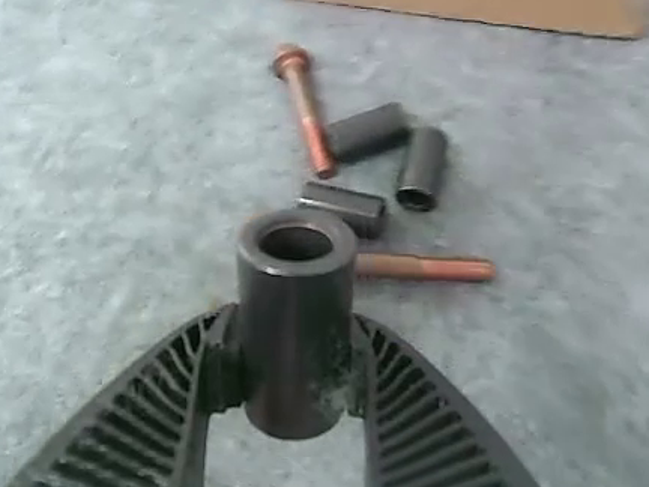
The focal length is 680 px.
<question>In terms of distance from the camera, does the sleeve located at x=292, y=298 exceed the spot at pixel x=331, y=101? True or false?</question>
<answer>false</answer>
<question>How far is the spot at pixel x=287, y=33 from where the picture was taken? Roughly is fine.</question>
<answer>36 centimeters</answer>
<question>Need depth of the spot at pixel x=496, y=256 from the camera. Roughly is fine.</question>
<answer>27 centimeters</answer>
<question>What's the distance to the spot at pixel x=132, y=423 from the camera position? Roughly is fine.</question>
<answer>10 centimeters</answer>
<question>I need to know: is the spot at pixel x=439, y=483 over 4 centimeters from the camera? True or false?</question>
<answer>true</answer>
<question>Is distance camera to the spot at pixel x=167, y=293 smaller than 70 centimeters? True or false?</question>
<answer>true</answer>
